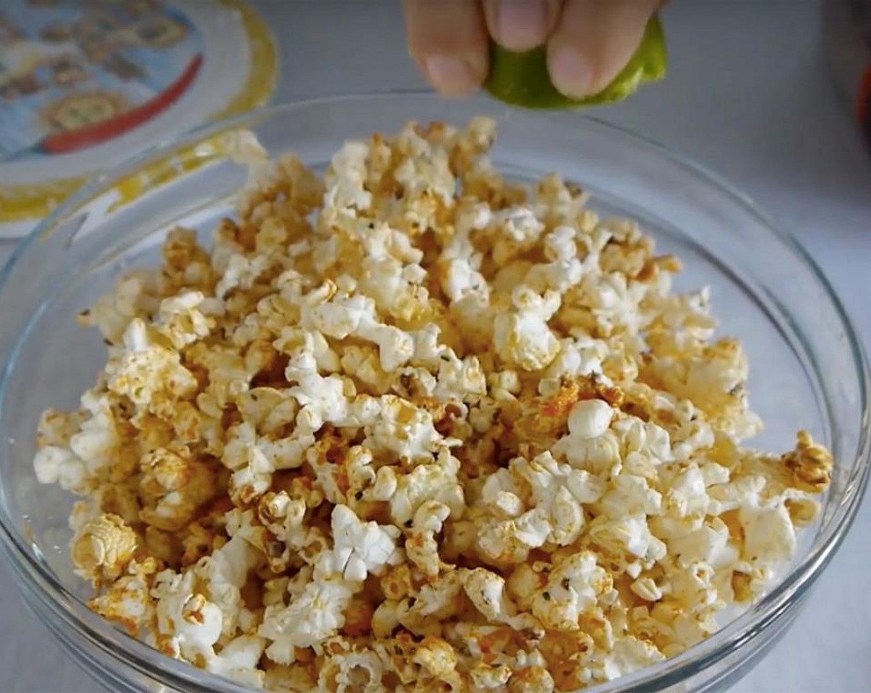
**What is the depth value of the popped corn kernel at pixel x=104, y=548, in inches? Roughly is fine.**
15 inches from the camera.

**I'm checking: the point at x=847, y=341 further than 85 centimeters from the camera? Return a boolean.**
False

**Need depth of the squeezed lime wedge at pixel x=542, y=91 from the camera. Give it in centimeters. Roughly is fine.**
Maybe 40 centimeters.

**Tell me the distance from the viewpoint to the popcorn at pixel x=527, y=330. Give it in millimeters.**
Maybe 398 millimeters.

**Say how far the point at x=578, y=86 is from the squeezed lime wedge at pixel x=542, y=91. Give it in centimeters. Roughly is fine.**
About 2 centimeters.

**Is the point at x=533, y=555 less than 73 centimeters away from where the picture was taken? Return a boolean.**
True

